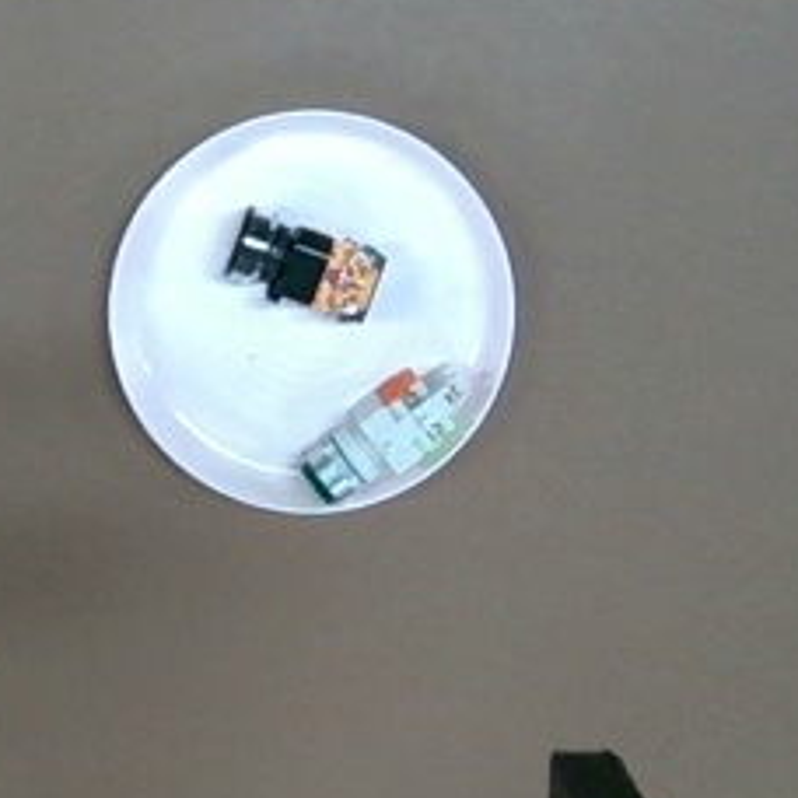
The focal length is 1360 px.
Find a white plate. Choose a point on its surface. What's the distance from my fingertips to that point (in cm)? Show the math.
Where the fingertips would meet: at (149, 782), depth ~ 16.4 cm
White plate: at (236, 379), depth ~ 63.4 cm
Forward = object depth - fingertip depth = 63.4 - 16.4 = 47.0 cm
Right of the fingertips ~ 1.0 cm
Down from the fingertips ~ -1.7 cm
Total distance = sqrt(forward**2 + right**2 + down**2) = sqrt(47.0**2 + 1.0**2 + (-1.7)**2) = 47.0 cm
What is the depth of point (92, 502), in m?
0.643
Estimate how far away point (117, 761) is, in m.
0.654
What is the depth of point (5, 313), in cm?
63.4
